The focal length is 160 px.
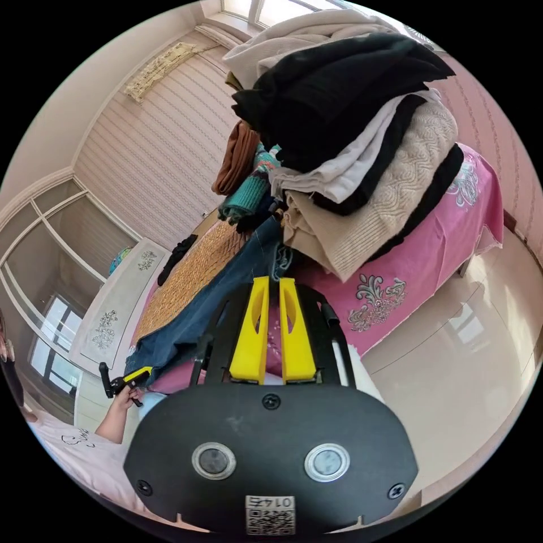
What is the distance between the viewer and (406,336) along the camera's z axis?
0.562 m

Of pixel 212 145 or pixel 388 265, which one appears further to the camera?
pixel 212 145

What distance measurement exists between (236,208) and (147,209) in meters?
2.425

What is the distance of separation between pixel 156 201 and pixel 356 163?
2685 mm

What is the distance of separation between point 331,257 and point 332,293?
0.102 metres

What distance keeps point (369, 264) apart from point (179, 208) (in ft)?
8.459

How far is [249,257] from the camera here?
410mm

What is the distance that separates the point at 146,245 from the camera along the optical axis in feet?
6.320

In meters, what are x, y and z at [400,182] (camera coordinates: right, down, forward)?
(0.139, -0.106, 0.121)

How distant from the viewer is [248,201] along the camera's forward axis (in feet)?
1.438

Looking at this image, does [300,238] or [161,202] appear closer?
[300,238]

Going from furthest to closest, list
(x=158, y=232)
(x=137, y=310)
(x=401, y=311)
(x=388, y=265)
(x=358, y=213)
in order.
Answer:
(x=158, y=232)
(x=137, y=310)
(x=401, y=311)
(x=388, y=265)
(x=358, y=213)

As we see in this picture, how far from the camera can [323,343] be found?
7.0 cm

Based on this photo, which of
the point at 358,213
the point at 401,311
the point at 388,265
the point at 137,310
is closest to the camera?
the point at 358,213

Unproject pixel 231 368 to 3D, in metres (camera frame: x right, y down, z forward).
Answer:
(-0.018, 0.038, 0.060)

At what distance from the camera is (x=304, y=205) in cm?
22.5

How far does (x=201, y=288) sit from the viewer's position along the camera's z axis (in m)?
0.549

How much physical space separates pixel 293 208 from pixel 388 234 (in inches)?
6.08

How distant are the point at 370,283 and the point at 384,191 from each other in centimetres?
15.4

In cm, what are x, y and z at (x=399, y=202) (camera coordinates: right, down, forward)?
(13.6, -8.3, 12.9)

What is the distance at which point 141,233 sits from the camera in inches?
79.61

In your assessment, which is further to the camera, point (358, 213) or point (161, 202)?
point (161, 202)

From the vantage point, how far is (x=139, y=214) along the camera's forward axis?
1.822m
